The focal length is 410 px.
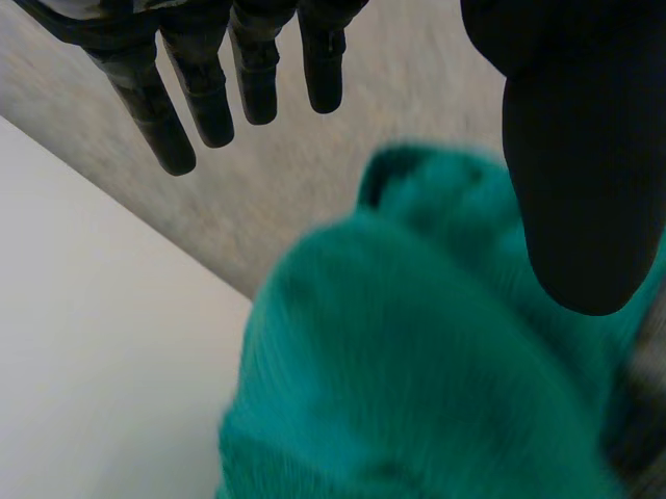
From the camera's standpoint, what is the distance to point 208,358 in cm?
41.3

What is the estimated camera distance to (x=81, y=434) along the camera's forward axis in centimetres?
31.3

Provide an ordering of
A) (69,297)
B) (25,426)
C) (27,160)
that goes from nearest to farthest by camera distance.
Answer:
1. (25,426)
2. (69,297)
3. (27,160)

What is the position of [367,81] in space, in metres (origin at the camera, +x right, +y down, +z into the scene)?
(0.042, -0.213, 0.504)

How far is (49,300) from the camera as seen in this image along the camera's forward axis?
35.7cm

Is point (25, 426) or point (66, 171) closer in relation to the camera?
point (25, 426)

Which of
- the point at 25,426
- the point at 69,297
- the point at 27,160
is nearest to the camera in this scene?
the point at 25,426

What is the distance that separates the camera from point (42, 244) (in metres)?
0.386

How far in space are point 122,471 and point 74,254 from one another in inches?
8.31

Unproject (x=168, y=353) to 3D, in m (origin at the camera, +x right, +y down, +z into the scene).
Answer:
(-0.158, 0.096, 0.388)

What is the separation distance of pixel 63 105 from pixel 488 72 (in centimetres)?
51.9

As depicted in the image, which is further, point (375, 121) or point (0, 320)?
point (375, 121)

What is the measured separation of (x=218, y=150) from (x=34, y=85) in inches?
8.51

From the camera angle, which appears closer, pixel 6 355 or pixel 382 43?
pixel 6 355

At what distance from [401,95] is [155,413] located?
0.443m

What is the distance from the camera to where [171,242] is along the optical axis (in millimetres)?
500

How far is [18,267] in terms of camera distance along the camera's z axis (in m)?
0.364

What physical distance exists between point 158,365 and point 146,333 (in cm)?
3.4

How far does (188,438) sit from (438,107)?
1.524 feet

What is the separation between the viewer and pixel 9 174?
41.7 cm

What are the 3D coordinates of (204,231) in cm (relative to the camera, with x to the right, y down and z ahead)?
(-16.5, -2.8, 52.1)

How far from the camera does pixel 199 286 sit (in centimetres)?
47.0

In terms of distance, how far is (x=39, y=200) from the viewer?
0.417 m
